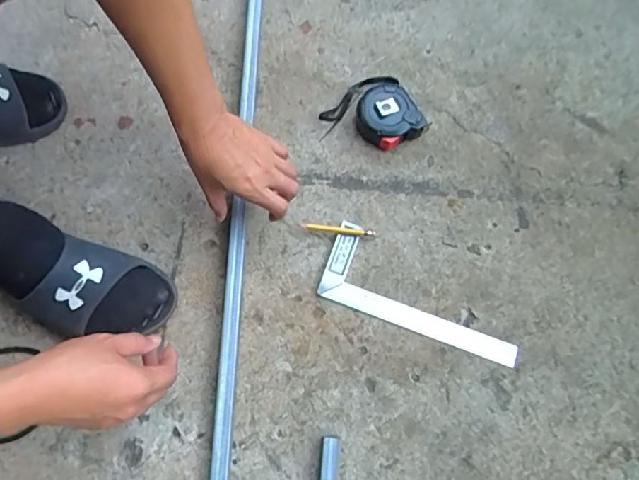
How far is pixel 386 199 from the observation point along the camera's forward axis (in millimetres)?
631

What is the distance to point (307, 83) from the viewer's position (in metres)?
0.675

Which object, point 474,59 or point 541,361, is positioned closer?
point 541,361

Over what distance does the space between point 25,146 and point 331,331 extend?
0.486 m

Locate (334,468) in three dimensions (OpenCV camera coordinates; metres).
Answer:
(0.016, 0.250, 0.515)

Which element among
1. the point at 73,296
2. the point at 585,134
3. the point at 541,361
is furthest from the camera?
the point at 585,134

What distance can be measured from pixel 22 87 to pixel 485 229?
2.133 feet

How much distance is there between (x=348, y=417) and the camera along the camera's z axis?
55.0 centimetres

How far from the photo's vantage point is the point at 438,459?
0.542 m

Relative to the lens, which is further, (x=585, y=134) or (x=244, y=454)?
(x=585, y=134)

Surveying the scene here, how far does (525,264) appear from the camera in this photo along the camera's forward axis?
61.1 centimetres

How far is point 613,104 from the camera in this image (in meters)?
0.674

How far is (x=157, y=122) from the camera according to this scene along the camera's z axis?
64.4cm

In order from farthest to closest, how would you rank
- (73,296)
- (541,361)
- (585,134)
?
(585,134) → (541,361) → (73,296)

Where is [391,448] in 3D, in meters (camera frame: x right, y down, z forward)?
(0.082, 0.239, 0.542)

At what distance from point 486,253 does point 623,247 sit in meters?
0.177

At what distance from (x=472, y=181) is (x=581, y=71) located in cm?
23.4

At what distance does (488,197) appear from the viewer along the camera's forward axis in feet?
2.088

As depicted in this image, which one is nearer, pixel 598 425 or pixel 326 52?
pixel 598 425

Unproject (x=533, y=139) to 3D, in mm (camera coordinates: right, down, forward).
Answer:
(292, -138, 658)

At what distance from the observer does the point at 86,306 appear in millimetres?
522

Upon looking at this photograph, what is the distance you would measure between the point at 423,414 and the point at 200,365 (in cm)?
27.1

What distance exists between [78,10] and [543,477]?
2.915 ft
